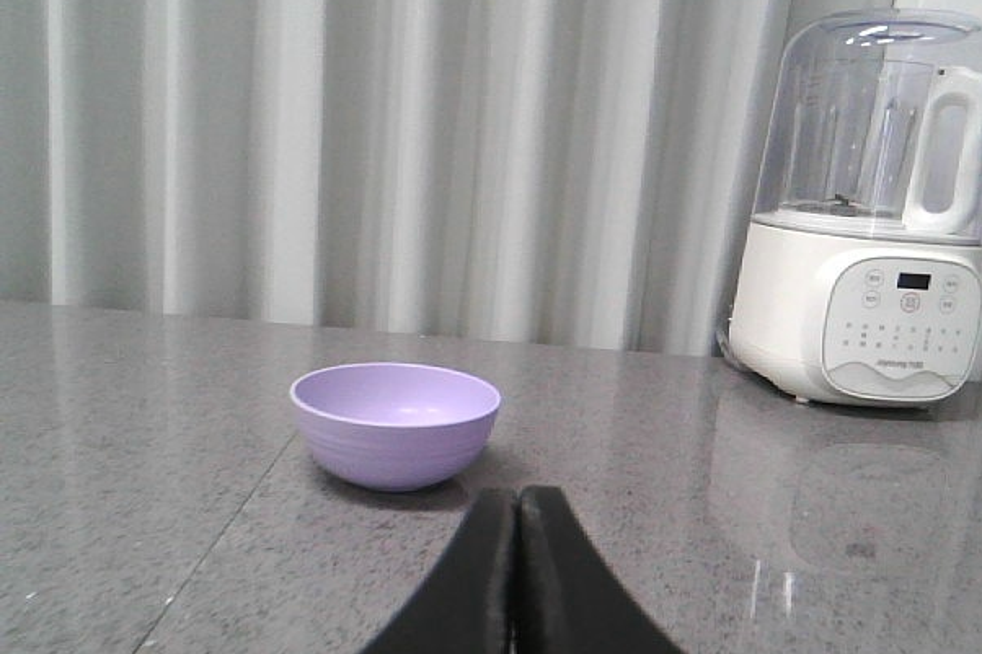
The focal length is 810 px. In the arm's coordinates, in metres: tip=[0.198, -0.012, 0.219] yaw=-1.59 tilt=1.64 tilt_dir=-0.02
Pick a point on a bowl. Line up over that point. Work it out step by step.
Bowl: pixel (389, 426)
Going straight down, the gripper lands: below the image
Gap right in the image ≈ -0.059 m
Gap up in the image ≈ 0.319 m
Image right, in the arm's axes = (cos(yaw), sin(yaw)) = (cos(-1.59), sin(-1.59)) = (-0.019, -1.000)
Image up, in the arm's axes = (-sin(yaw), cos(yaw)) = (1.000, -0.019)
Move = gap right × image right + gap up × image up = -0.059 × (-0.019, -1.000) + 0.319 × (1.000, -0.019) = (0.320, 0.053) m
Goal = tip + move = (0.198, -0.012) + (0.320, 0.053) = (0.518, 0.041) m
Distance to move = √(0.320² + 0.053²) = 0.324 m
Lined up to begin with (within 0.02 m)? 0.324 ≥ 0.02, so no
